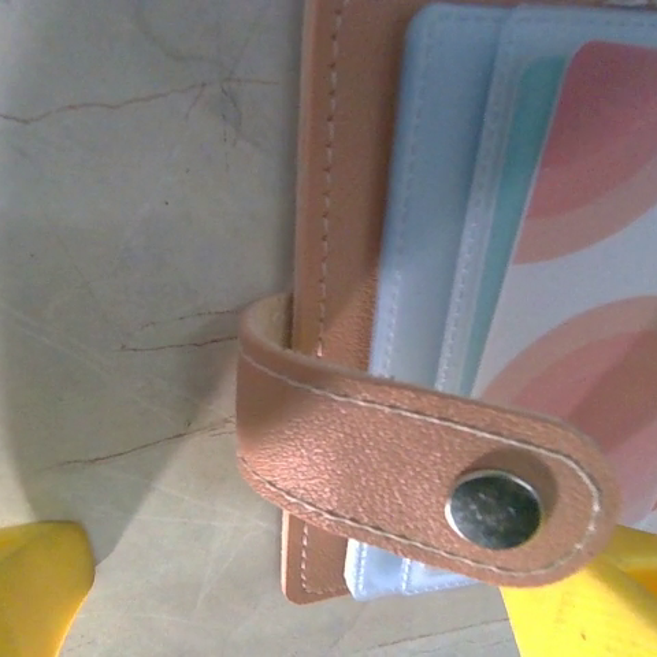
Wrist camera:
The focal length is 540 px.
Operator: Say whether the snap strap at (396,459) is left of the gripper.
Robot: no
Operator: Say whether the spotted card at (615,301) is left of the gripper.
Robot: no
